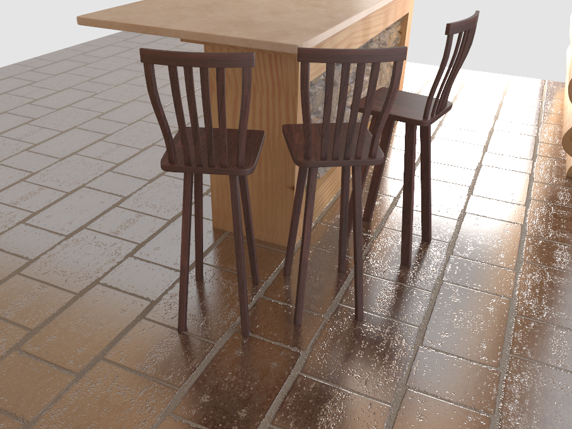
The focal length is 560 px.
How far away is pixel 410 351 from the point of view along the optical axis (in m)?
2.56

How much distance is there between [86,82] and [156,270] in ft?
11.8

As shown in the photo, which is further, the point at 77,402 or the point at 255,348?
the point at 255,348

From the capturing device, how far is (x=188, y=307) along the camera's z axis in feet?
9.12

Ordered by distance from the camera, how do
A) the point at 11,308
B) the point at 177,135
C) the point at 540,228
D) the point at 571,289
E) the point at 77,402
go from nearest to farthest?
the point at 77,402 < the point at 177,135 < the point at 11,308 < the point at 571,289 < the point at 540,228

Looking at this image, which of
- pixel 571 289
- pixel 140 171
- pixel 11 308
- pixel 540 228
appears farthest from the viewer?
pixel 140 171

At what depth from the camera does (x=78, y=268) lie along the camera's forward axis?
3039 mm

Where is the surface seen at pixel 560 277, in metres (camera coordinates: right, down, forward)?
(1.50, 0.34, 3.08)

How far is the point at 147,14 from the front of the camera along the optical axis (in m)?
2.80

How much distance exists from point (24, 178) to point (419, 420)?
313cm

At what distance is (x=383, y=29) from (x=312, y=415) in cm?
309

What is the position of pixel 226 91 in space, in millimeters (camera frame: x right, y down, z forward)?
(-315, -651, 2958)

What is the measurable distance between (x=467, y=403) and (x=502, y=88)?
4573 mm

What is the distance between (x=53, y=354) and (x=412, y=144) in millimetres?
1984

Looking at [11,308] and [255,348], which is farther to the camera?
[11,308]

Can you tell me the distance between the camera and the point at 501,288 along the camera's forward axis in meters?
2.98

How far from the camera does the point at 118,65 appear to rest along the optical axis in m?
6.49

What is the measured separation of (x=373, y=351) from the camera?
255 cm

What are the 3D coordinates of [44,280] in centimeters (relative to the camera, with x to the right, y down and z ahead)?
(-127, 35, 294)

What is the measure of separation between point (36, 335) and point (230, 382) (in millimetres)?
959

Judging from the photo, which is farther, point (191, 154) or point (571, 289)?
point (571, 289)

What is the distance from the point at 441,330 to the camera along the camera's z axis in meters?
2.68

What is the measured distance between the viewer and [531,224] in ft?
11.7
